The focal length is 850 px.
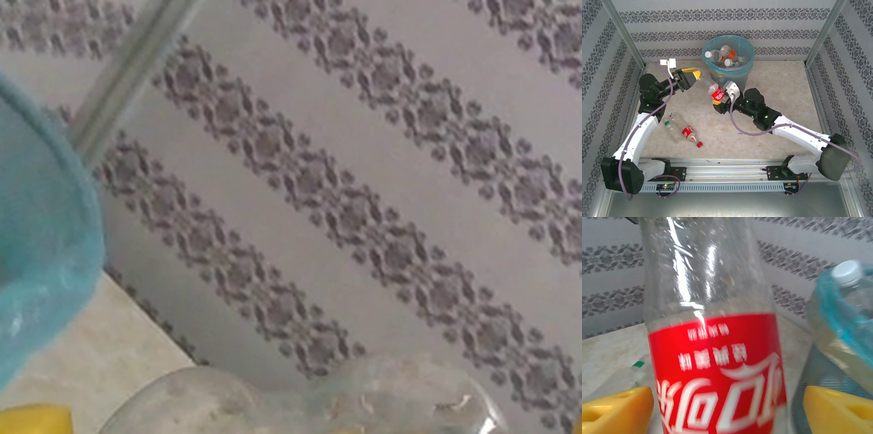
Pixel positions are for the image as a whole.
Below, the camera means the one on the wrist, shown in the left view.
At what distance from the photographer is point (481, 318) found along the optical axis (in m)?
0.824

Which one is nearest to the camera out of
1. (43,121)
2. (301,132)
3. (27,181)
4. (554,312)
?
(27,181)

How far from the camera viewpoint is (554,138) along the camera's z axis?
775mm

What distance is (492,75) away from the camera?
31.13 inches

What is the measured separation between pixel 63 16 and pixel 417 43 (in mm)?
342

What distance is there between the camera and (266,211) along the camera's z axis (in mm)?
902

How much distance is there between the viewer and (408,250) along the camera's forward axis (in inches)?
33.26

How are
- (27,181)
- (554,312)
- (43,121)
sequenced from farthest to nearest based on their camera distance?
(554,312)
(43,121)
(27,181)

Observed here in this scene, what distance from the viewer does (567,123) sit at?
0.769 m

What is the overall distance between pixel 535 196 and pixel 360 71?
21.0 centimetres

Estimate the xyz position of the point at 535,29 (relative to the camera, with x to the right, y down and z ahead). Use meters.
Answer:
(0.227, -0.175, 0.769)

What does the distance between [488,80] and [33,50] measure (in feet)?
1.425

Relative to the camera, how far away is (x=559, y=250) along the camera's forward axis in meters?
0.786

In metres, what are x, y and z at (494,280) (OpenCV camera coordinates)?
(0.195, 0.060, 0.814)

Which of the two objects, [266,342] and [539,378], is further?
[266,342]

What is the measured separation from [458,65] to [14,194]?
1.712 ft

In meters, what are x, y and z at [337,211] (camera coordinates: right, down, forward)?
(0.048, -0.007, 0.870)

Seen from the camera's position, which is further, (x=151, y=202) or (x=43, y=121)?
(x=151, y=202)

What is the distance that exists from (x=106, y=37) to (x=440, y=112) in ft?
1.168

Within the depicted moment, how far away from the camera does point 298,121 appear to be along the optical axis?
0.875 m

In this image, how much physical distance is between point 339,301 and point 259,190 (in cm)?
14.4

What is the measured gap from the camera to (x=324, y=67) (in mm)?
856
